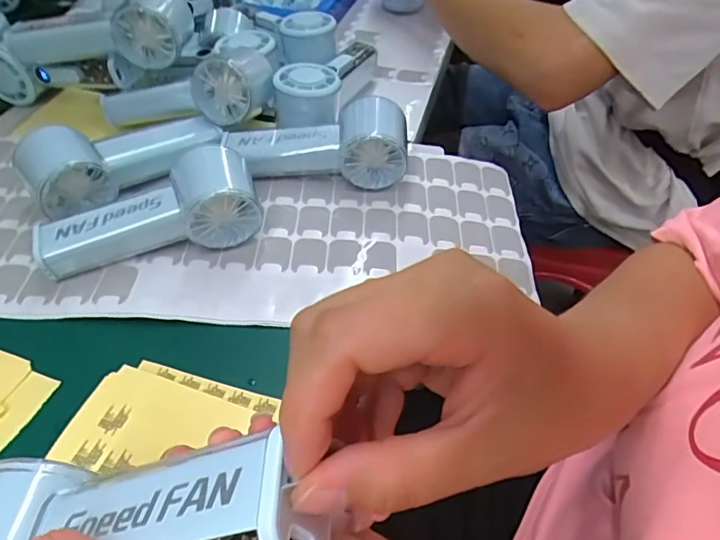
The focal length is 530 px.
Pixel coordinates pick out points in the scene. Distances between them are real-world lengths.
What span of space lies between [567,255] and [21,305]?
0.706 m

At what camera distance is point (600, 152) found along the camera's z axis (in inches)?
25.56

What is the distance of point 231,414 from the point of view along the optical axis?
302 mm

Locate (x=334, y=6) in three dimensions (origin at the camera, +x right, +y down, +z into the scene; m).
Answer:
(-0.036, -0.368, 0.733)

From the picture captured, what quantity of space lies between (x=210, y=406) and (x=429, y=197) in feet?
0.813

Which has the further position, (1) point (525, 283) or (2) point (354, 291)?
(1) point (525, 283)

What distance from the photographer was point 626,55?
41.7 centimetres

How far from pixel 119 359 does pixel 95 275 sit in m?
0.076

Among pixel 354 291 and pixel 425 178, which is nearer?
pixel 354 291

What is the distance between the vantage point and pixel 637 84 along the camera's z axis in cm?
44.3

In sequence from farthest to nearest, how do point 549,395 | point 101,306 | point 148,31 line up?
1. point 148,31
2. point 101,306
3. point 549,395

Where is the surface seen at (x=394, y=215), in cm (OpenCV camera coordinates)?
(2.7, -4.4, 42.0)

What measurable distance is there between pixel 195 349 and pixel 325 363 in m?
0.228

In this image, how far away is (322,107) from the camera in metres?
0.452

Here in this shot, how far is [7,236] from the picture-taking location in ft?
1.305

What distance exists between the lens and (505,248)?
0.421 meters

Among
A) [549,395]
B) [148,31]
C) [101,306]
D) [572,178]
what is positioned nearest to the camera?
[549,395]

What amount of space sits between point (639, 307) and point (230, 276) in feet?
0.848

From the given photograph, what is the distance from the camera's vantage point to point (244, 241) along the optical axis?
38.9 centimetres

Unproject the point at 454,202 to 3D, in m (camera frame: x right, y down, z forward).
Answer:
(0.079, -0.057, 0.442)

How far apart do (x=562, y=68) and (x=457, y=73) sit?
1.095 ft

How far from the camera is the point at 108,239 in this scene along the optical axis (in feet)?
1.190

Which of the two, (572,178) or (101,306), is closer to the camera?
(101,306)
